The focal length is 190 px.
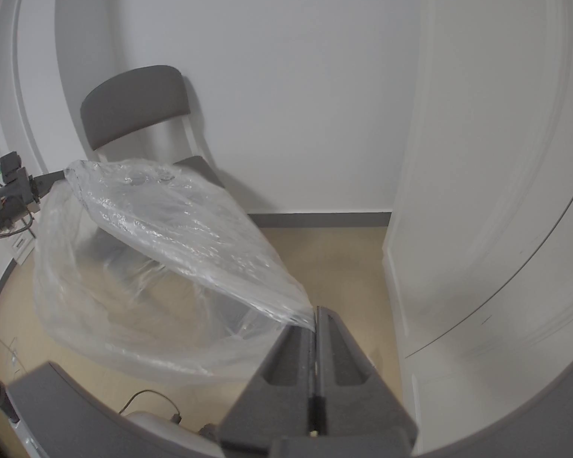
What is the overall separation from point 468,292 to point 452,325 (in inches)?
2.84

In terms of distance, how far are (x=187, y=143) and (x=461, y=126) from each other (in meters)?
0.88

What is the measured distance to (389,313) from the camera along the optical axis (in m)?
0.58

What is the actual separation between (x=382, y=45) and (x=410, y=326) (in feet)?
2.60

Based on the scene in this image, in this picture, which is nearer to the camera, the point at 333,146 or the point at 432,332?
the point at 432,332

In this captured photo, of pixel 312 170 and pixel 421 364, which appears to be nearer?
pixel 421 364

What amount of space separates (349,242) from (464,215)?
2.107 ft

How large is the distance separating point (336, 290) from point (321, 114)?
2.071ft

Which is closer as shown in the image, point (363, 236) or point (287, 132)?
point (287, 132)

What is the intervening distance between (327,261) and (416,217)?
0.46 m

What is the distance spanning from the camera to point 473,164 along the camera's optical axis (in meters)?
0.18

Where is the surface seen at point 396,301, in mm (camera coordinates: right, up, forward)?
(322, -222, 502)

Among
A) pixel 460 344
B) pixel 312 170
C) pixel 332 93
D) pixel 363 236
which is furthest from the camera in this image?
pixel 363 236

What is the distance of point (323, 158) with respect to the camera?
68.6 cm

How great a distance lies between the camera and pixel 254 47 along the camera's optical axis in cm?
44.6

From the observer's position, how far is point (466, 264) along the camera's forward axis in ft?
0.67

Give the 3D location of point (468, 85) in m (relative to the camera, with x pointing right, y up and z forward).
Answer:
(0.243, 0.193, 0.146)

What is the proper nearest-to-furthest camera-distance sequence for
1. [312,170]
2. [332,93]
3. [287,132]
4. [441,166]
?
[441,166] → [332,93] → [287,132] → [312,170]

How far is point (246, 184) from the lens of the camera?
32.85 inches

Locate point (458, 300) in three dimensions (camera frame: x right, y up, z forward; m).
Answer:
(0.257, -0.117, 0.217)

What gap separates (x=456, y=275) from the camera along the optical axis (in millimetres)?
227

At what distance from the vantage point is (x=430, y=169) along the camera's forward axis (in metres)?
0.30

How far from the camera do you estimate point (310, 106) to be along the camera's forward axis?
1.826ft
